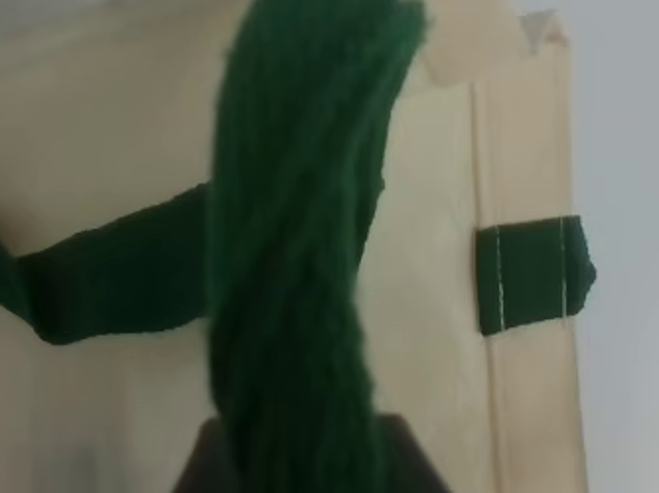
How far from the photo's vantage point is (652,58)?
1.574 ft

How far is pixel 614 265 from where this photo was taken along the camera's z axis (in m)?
0.458

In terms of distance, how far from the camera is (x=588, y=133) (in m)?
0.467

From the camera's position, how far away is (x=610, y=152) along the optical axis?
467 millimetres

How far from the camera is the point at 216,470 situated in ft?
0.347

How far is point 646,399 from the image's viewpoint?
0.449 m

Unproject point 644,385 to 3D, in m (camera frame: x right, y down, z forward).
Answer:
(0.115, 0.051, 0.450)

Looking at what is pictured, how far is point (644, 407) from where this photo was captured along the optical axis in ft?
1.470

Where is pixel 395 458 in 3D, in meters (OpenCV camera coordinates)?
(0.006, 0.019, 0.108)

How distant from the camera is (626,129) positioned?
1.543 ft

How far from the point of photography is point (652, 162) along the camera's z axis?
470 millimetres

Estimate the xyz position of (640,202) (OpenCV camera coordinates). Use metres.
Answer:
(0.119, -0.017, 0.465)
